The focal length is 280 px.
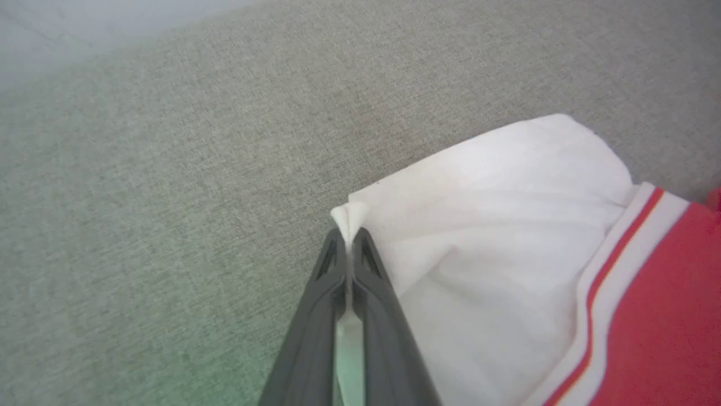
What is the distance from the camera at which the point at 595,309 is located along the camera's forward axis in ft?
0.347

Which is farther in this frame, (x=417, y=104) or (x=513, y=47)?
(x=513, y=47)

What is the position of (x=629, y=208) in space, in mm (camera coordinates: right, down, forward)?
(124, -3, 121)

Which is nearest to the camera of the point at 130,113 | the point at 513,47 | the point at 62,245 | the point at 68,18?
the point at 62,245

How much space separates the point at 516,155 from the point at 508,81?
1.81 inches

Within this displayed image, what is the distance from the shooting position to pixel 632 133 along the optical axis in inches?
5.47

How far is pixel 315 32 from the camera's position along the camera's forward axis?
14.3 centimetres

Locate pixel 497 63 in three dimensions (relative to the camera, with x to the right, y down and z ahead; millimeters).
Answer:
(75, -82, 146)

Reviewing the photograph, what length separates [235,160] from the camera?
112 millimetres

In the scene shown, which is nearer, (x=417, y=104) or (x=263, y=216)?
(x=263, y=216)

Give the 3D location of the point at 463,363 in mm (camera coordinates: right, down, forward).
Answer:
(38, 54, 99)

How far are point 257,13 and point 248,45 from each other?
26 millimetres

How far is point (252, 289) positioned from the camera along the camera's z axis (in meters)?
0.095

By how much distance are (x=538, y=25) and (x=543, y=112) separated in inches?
2.89

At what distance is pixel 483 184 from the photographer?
12.1cm

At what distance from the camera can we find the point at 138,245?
97mm

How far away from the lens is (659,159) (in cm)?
13.5

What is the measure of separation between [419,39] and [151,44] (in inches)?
5.45

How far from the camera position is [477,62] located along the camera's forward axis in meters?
0.145

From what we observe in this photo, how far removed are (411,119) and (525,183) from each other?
59 millimetres

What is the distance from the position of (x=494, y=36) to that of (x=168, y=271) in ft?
0.650

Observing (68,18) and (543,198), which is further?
(68,18)

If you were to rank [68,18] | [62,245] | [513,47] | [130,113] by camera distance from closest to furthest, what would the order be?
[62,245] < [130,113] < [513,47] < [68,18]
